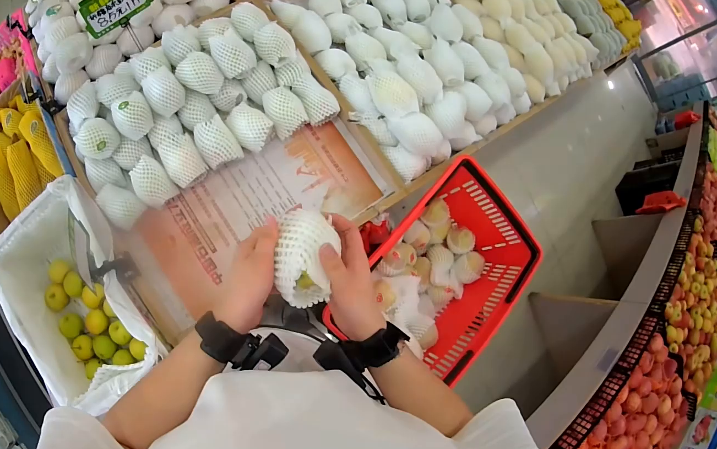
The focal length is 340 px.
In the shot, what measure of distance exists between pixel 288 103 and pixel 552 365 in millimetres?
2016

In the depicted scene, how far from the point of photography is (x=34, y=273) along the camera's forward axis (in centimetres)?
48.6

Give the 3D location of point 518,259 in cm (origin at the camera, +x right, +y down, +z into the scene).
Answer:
(42.1, 7.5, 81.0)

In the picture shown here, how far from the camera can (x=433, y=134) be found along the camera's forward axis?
689 mm

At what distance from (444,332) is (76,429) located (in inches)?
30.34

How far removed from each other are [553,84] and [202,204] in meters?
1.05

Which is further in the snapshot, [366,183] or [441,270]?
[441,270]

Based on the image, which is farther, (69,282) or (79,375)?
(69,282)

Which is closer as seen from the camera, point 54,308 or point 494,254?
point 54,308

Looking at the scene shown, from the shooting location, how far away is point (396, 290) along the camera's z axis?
0.76 metres

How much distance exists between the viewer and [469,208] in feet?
2.72

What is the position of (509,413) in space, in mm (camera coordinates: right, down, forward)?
(172, 191, 297)

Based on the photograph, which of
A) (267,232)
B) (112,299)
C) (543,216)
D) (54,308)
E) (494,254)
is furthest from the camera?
(543,216)

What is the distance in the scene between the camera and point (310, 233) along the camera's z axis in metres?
0.34

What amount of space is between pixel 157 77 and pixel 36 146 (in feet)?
1.16

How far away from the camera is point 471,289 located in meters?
0.86

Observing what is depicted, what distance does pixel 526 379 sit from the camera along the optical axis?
1.64 metres

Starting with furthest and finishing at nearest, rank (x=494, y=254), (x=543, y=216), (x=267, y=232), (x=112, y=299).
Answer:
(x=543, y=216) → (x=494, y=254) → (x=112, y=299) → (x=267, y=232)

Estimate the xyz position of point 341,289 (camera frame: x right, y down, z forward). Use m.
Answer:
(-0.017, 0.065, 0.336)

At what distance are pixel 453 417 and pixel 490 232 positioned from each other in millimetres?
574

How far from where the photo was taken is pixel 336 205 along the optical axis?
0.73 m

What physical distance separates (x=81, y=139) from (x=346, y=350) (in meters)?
0.62

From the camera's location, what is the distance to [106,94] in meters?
0.51
